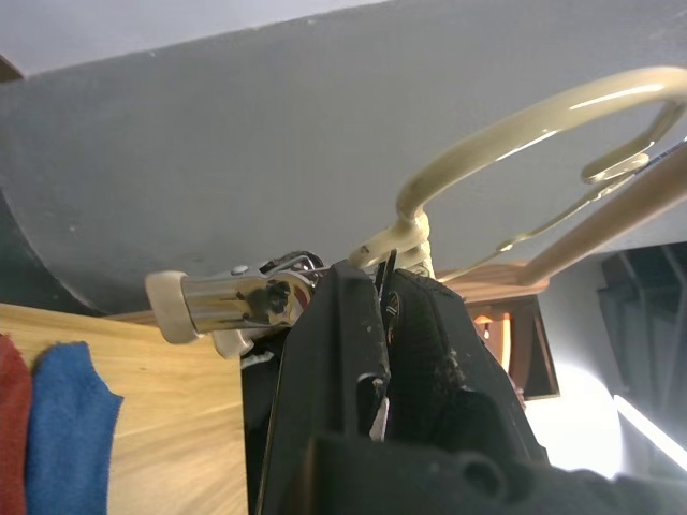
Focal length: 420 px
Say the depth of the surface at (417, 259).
10.6cm
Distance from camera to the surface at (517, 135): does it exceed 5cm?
yes
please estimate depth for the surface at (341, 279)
8.1cm
